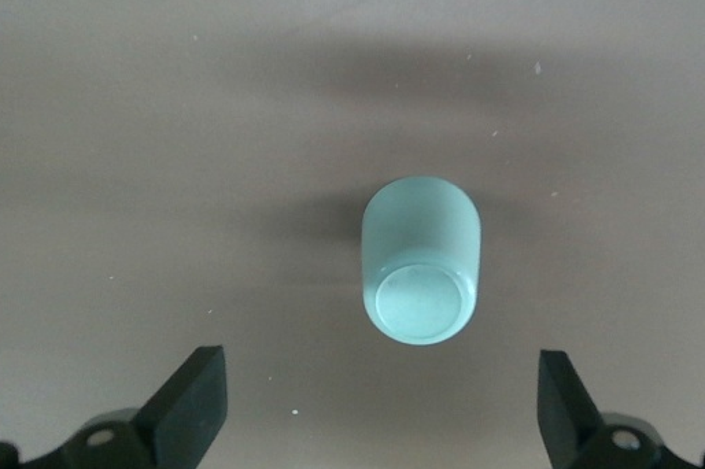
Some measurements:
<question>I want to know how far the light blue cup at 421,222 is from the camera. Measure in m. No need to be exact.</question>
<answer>Roughly 0.28m.</answer>
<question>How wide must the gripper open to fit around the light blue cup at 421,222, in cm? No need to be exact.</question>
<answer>Looks like 6cm.</answer>
